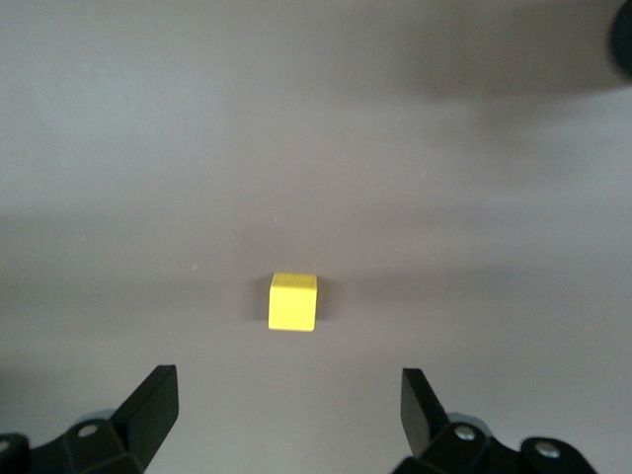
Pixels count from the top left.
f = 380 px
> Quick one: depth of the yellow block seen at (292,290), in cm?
40.4 cm
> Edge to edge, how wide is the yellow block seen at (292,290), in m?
0.048 m
